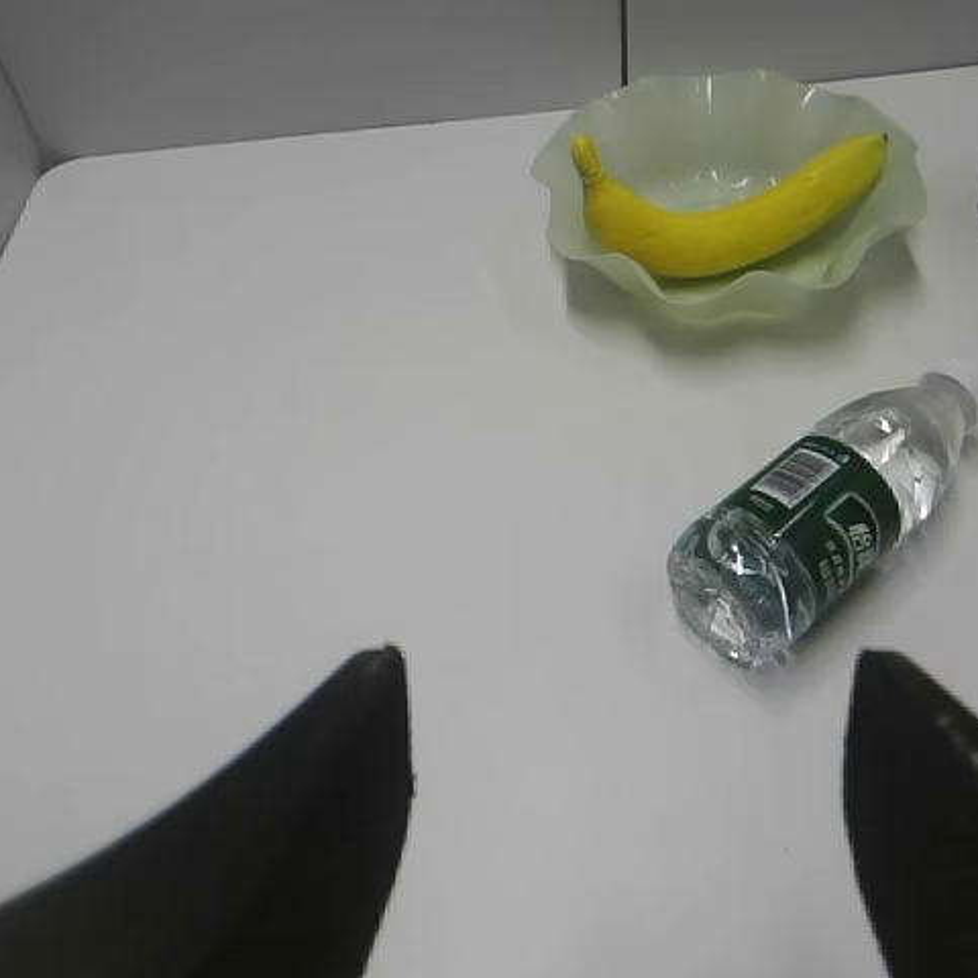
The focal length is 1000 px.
Q: If the bottle at pixel (771, 559) slid a bit leftward in the camera's view, would the room between it and the gripper become smaller or larger?
a. smaller b. larger
A: a. smaller
Q: Would the banana at pixel (671, 243) lead if the bottle at pixel (771, 559) and the banana at pixel (671, 243) got reeled in toward the camera together?
a. no b. yes
A: a. no
Q: Scanning the photo from top to bottom, which of the banana at pixel (671, 243) or the bottle at pixel (771, 559) would you reach first?
a. the banana b. the bottle
A: a. the banana
Q: To get the banana at pixel (671, 243) sharp after focusing on the bottle at pixel (771, 559), would the focus have to move farther out?
a. yes b. no
A: a. yes
Q: Which way should the gripper drift, right or left, to steer clear of the bottle at pixel (771, 559)?
a. right b. left
A: b. left
